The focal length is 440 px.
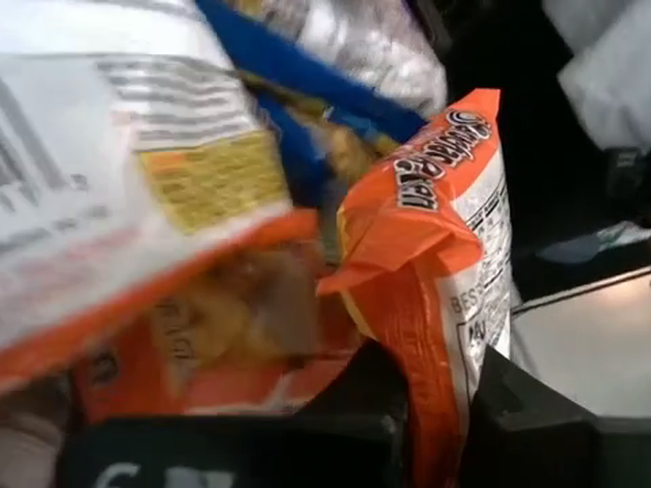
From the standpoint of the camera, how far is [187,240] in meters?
0.07

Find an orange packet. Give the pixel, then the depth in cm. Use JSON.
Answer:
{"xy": [430, 258], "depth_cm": 7.0}

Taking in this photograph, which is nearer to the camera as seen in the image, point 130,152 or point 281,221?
point 130,152

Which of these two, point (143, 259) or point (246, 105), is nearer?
point (143, 259)

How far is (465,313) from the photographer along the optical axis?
7.2 cm

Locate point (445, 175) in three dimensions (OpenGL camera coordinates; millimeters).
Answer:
(24, 14, -86)

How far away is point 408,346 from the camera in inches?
2.87

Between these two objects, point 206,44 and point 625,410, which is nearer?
point 206,44

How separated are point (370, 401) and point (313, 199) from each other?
9.1 centimetres

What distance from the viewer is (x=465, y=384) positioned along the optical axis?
0.218 feet

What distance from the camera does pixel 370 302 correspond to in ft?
0.25

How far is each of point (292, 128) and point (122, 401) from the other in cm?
8.8

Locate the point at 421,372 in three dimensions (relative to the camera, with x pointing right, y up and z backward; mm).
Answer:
(16, -21, -71)

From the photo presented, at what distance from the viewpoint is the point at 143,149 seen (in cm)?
6.7

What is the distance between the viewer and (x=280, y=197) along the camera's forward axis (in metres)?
0.09

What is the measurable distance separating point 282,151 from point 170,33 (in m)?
0.06

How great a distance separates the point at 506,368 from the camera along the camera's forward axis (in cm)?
7.0
